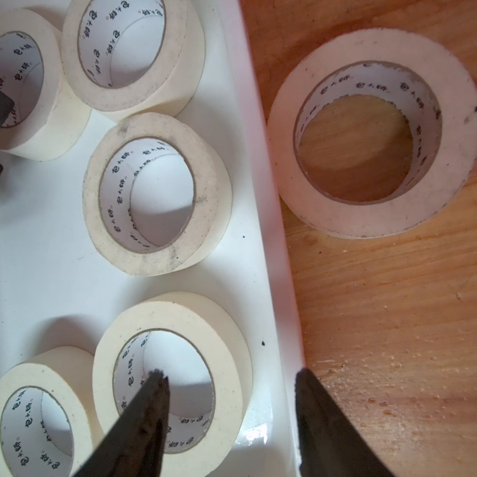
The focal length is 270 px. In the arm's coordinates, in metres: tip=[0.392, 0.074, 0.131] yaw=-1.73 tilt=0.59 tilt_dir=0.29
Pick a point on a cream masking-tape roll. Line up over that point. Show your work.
Cream masking-tape roll: at (393, 65)
Going straight down, the gripper lands at: (274, 314)
Offset right in the picture ≈ 0.076 m
Offset up in the picture ≈ 0.147 m
Picture right, in the arm's axes = (cos(yaw), sin(yaw)) = (cos(-1.73), sin(-1.73)) = (-0.159, -0.987)
Picture up, in the arm's axes = (-sin(yaw), cos(yaw)) = (0.987, -0.159)
Move = offset right × picture right + offset up × picture up = 0.076 × (-0.159, -0.987) + 0.147 × (0.987, -0.159) = (0.133, -0.098) m
New position = tip + move = (0.392, 0.074) + (0.133, -0.098) = (0.525, -0.024) m
Length of the move = √(0.133² + (-0.098)²) = 0.165 m
Lined up before the move (within 0.02 m)? 0.165 ≥ 0.02, so no
